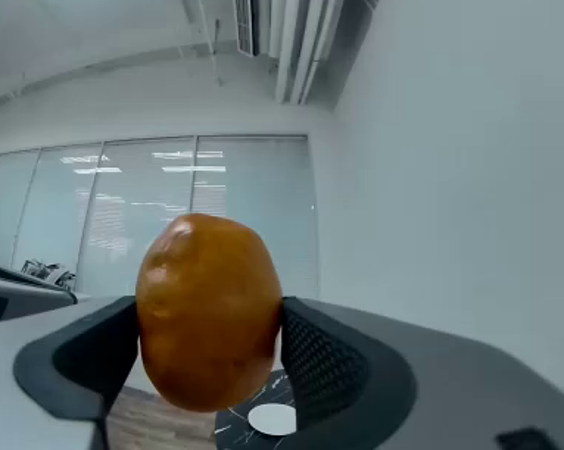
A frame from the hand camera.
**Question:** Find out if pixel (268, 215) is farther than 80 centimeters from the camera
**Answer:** yes

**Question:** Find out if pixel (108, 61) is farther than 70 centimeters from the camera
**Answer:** yes

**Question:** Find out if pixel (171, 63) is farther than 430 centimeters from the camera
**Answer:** no

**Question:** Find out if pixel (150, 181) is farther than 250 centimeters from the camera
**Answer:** no

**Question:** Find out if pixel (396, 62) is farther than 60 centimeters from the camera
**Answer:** yes

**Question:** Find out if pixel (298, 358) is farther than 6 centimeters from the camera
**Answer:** yes

